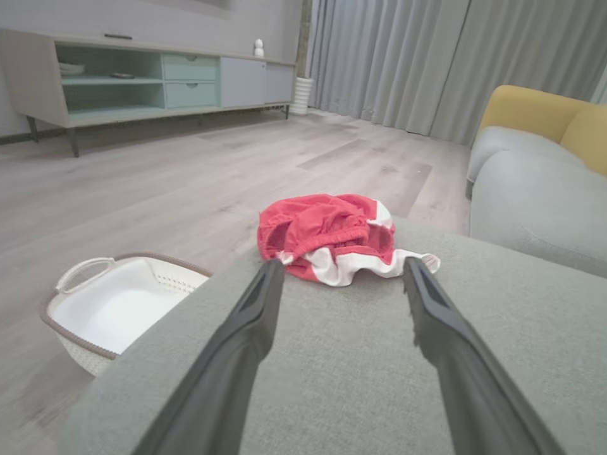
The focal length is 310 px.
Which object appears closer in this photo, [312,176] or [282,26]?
[312,176]

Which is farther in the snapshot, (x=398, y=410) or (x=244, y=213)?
(x=244, y=213)

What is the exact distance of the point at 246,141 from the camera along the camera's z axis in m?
2.213

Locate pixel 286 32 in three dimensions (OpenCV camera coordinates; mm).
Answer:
(-166, -2015, 3275)

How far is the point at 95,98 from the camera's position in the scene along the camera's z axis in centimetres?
171.5

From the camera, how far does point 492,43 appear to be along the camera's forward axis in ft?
9.954

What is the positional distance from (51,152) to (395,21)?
3.448 metres

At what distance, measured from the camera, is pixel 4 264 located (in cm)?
86.4

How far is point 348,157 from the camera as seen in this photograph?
7.327 ft

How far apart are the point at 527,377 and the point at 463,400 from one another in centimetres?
25.4

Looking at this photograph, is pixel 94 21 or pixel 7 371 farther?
pixel 94 21

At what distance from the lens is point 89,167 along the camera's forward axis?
1492 millimetres

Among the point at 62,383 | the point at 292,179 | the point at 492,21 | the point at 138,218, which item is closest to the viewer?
the point at 62,383

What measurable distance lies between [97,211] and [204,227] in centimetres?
37.6

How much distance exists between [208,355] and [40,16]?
2189mm

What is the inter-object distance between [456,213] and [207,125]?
1.913 meters

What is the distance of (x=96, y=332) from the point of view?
0.603 meters

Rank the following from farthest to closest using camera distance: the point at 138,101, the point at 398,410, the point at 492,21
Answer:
the point at 492,21 → the point at 138,101 → the point at 398,410

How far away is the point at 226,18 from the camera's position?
8.422ft

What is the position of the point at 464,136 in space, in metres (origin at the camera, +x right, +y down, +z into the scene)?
(1.889, -1.083, 3.466)

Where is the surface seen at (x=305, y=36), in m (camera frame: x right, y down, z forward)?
(0.022, -1.959, 3.228)

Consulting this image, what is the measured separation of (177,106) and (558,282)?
2118mm

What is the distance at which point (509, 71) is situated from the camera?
10.006 feet
